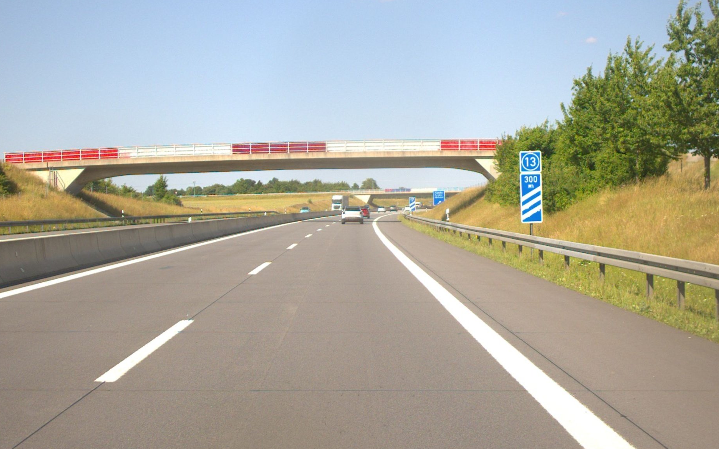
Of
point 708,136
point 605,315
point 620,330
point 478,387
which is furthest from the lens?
point 708,136

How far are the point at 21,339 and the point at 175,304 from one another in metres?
4.92

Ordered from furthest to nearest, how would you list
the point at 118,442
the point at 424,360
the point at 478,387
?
the point at 424,360 > the point at 478,387 > the point at 118,442

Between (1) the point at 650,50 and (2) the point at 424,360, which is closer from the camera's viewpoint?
(2) the point at 424,360

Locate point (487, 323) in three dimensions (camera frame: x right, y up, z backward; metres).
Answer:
(1.64, -1.25, -17.07)

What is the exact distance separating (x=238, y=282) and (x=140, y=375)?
13.4 m

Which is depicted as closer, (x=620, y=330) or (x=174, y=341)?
(x=174, y=341)

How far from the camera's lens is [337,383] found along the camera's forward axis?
11.3m

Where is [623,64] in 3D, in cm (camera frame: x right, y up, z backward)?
(1205, 728, -6106)

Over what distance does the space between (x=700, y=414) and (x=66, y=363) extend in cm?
592

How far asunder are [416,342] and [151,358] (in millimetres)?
3084

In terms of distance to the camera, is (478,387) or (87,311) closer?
(478,387)

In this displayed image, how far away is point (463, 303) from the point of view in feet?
67.1

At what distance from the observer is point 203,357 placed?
13.1 meters

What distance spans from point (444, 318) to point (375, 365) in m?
5.26

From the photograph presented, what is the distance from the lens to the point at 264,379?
11.6 m

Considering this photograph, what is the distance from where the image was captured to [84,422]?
9.31m

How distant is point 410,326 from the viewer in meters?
16.5

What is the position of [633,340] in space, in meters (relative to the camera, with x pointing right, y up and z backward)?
(3.07, -1.29, -14.93)

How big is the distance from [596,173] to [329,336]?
53.1 m

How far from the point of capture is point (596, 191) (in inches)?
2600

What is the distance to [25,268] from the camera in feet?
86.3

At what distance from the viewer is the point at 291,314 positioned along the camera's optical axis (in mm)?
18244
